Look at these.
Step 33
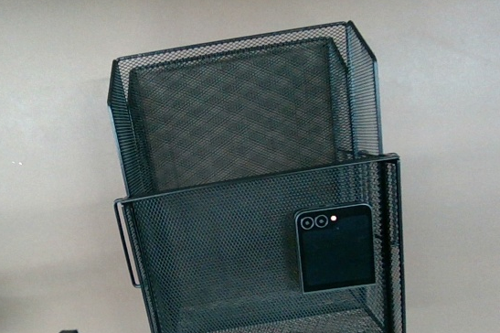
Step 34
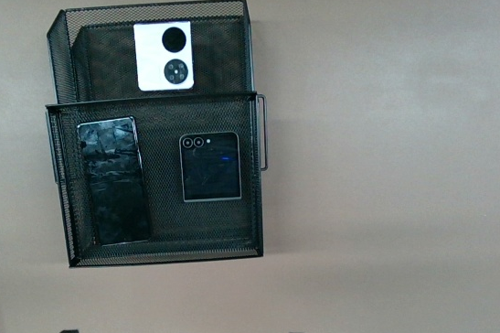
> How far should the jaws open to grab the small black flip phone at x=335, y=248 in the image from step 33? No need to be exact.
7 centimetres
